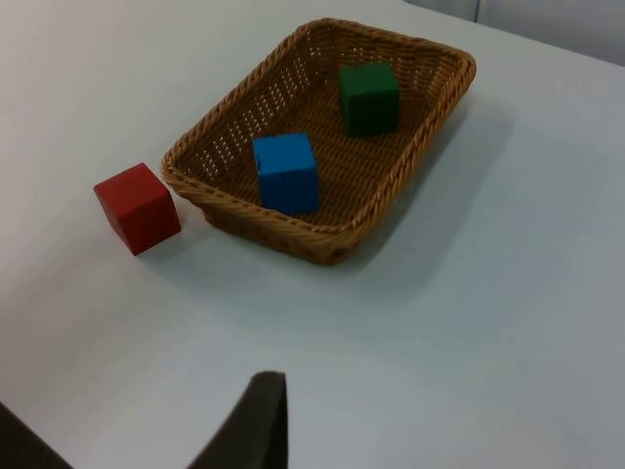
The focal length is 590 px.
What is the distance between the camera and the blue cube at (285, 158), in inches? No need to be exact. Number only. 20
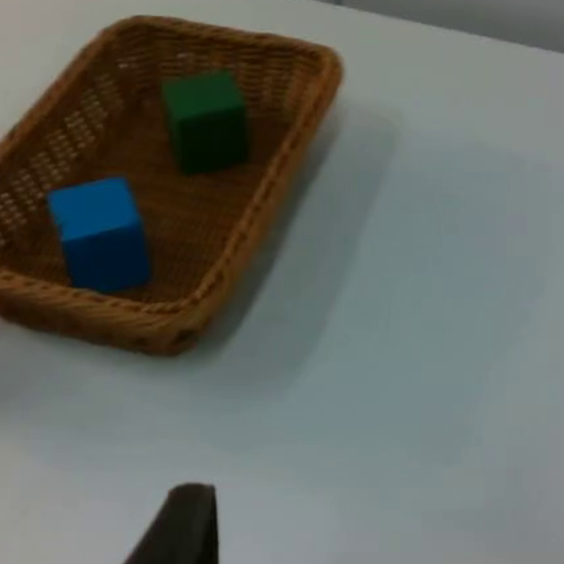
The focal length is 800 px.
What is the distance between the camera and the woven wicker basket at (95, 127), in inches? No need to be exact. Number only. 24
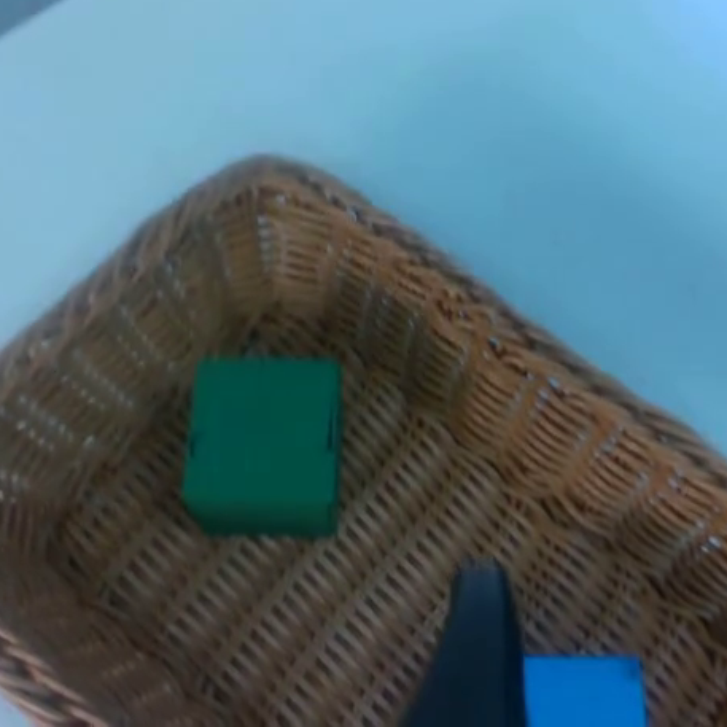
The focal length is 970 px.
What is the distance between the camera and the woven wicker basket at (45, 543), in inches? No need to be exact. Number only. 14
